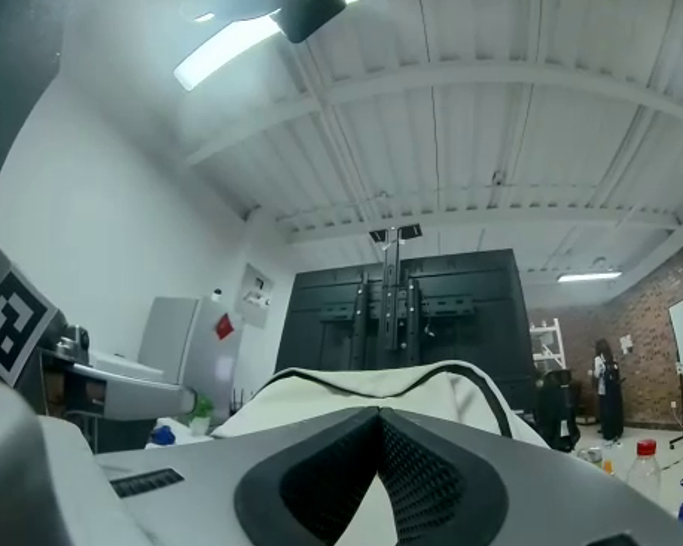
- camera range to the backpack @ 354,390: 0.9 feet
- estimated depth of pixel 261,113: 5.4 feet
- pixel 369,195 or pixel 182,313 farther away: Pixel 369,195
